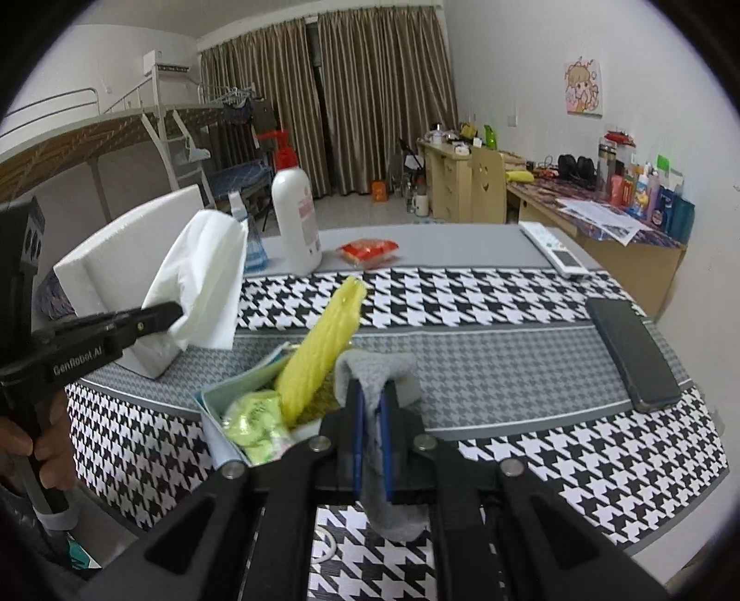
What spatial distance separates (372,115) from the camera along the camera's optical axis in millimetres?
2944

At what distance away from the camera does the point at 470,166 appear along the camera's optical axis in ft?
4.789

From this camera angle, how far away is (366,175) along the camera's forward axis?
3.398 m

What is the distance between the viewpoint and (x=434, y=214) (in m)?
2.563

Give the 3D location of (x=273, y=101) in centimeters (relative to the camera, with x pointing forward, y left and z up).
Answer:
(275.9, 126.1, 279.1)

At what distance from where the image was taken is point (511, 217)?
93.4 cm

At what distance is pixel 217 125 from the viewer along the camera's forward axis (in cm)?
289.2

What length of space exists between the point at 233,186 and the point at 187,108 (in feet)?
4.172

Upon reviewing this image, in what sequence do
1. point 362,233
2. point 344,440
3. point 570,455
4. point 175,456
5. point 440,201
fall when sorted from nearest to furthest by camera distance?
point 344,440 → point 570,455 → point 175,456 → point 362,233 → point 440,201

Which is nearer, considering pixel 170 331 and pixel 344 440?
pixel 344 440

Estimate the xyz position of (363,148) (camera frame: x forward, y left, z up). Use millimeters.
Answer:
(3178, 89, 2129)

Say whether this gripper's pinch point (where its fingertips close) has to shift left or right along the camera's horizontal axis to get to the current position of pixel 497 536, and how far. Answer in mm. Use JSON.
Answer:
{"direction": "right", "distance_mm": 29}

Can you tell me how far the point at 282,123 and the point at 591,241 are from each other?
3.803 metres

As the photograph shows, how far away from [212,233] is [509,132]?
7.620 ft

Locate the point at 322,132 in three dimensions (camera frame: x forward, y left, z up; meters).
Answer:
(3.090, 0.623, 2.356)

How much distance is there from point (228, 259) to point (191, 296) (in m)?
0.044

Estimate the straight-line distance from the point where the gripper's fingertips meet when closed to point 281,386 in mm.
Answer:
87

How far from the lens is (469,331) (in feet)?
0.877

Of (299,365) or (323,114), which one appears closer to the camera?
(299,365)

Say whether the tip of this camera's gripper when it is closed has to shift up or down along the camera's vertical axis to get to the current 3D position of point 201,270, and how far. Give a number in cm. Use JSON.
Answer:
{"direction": "up", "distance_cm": 6.9}

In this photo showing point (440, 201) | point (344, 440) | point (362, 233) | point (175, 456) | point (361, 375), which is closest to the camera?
point (344, 440)

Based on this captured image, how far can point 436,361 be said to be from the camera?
0.242 meters

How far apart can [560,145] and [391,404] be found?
1.739 metres

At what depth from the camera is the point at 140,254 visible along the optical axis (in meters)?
0.204

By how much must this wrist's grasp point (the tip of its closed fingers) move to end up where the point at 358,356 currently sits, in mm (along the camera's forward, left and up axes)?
(1, 6, 17)

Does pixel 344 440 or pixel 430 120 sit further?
pixel 430 120

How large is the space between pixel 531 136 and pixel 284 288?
1.925 metres
